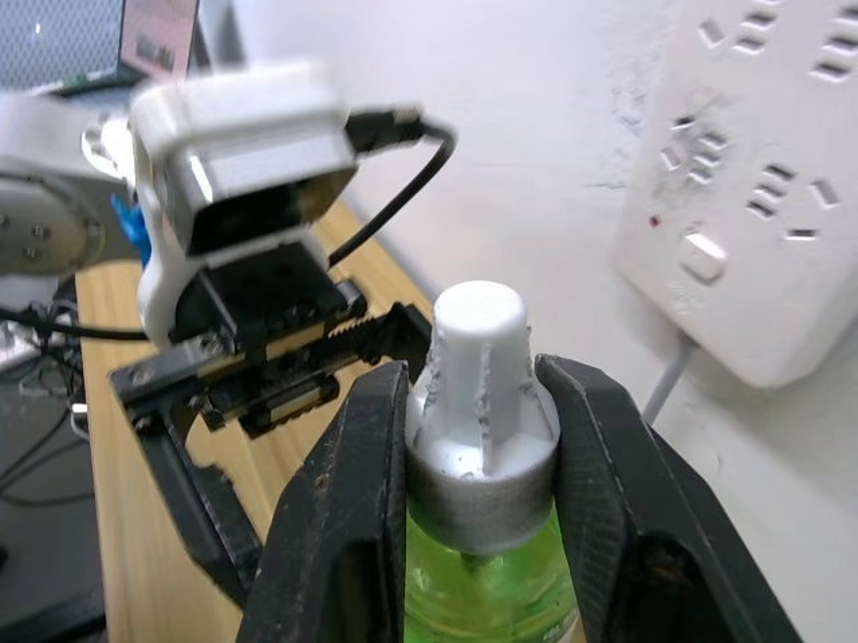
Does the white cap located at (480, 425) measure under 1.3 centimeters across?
no
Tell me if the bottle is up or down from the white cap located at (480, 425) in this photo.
down
